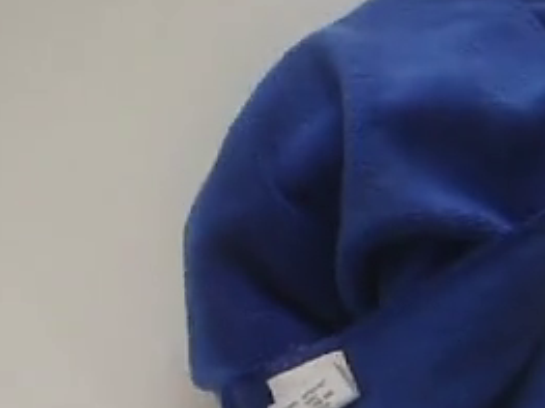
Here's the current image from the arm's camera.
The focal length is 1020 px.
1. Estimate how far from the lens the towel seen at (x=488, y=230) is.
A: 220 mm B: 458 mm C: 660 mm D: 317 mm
D
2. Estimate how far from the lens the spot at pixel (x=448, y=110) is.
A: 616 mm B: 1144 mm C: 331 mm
C
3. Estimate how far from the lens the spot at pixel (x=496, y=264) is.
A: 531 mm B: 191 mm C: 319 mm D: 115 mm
C
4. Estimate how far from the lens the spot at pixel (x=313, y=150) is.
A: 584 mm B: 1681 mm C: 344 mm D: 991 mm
C
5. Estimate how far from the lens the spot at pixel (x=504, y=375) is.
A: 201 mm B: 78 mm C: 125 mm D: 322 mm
D
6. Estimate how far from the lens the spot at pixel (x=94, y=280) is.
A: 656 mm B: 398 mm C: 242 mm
B
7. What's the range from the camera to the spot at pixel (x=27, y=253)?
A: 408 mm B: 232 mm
A
